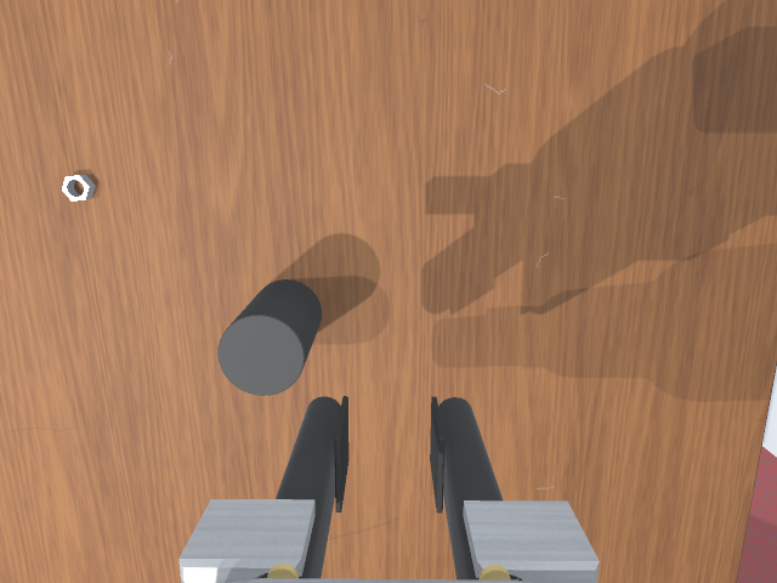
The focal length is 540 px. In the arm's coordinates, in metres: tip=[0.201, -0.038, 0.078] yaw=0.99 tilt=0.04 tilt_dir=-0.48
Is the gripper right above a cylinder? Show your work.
Cylinder: pixel (271, 338)
Spot straight below the gripper: (389, 344)
Error right in the picture ≈ -0.040 m
Error up in the picture ≈ 0.021 m
Picture right, in the arm's axes = (cos(yaw), sin(yaw)) = (cos(0.99), sin(0.99)) = (0.549, 0.836)
Picture up, in the arm's axes = (-sin(yaw), cos(yaw)) = (-0.836, 0.549)
Move = error right × picture right + error up × picture up = -0.040 × (0.549, 0.836) + 0.021 × (-0.836, 0.549) = (-0.040, -0.022) m
Target = tip + move = (0.201, -0.038) + (-0.040, -0.022) = (0.161, -0.060) m
Distance to move = √((-0.040)² + (-0.022)²) = 0.046 m
Lined up (within 0.02 m)? 0.046 ≥ 0.02, so no
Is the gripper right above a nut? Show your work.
Nut: pixel (72, 192)
Spot straight below the gripper: (389, 344)
Error right in the picture ≈ -0.128 m
Error up in the picture ≈ 0.066 m
Picture right, in the arm's axes = (cos(yaw), sin(yaw)) = (cos(0.99), sin(0.99)) = (0.549, 0.836)
Picture up, in the arm's axes = (-sin(yaw), cos(yaw)) = (-0.836, 0.549)
Move = error right × picture right + error up × picture up = -0.128 × (0.549, 0.836) + 0.066 × (-0.836, 0.549) = (-0.125, -0.071) m
Target = tip + move = (0.201, -0.038) + (-0.125, -0.071) = (0.076, -0.109) m
Distance to move = √((-0.125)² + (-0.071)²) = 0.144 m
Lined up (within 0.02 m)? 0.144 ≥ 0.02, so no
